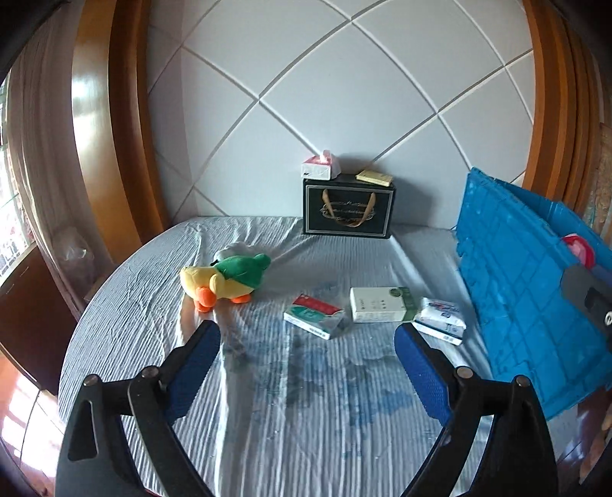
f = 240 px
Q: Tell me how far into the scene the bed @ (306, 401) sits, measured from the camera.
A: 33.8 centimeters
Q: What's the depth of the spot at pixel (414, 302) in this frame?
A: 47.1 centimeters
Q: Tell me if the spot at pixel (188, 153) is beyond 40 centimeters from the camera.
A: yes
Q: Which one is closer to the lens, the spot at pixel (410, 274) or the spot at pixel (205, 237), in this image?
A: the spot at pixel (410, 274)
